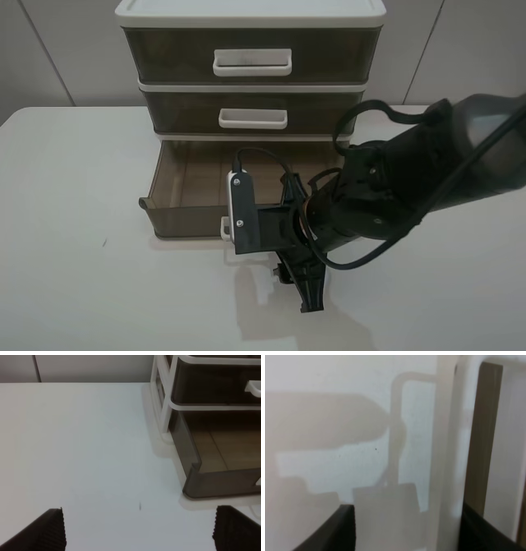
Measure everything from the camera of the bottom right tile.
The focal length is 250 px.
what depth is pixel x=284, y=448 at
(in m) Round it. Pixel x=284, y=448 appears at a camera distance of 0.13 meters.
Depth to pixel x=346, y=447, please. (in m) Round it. The camera is separated from pixel x=346, y=447 by 0.14 meters.
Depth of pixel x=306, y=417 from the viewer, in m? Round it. Pixel x=306, y=417 sits 0.13 meters from the camera.
